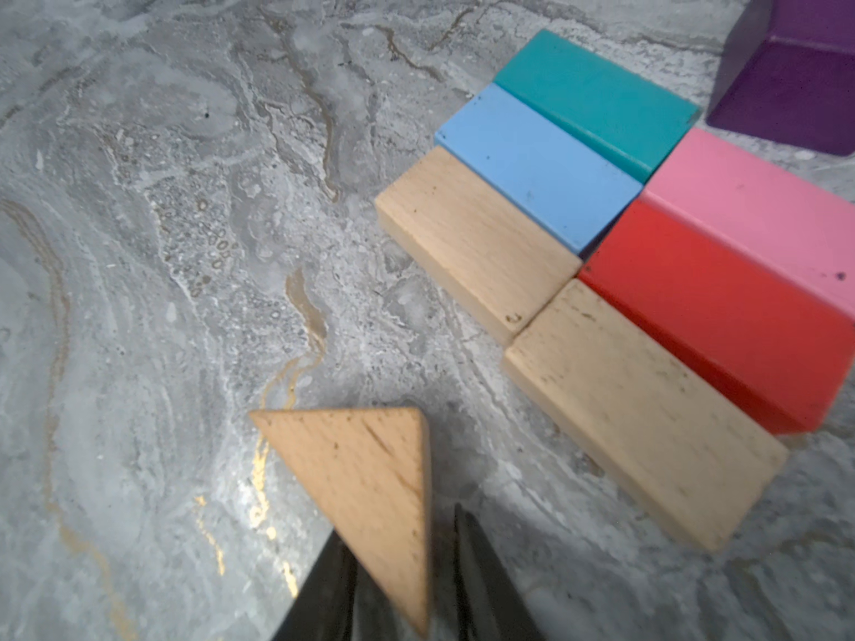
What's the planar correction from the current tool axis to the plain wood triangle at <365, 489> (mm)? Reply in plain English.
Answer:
I'd say 10 mm to the left and 21 mm up.
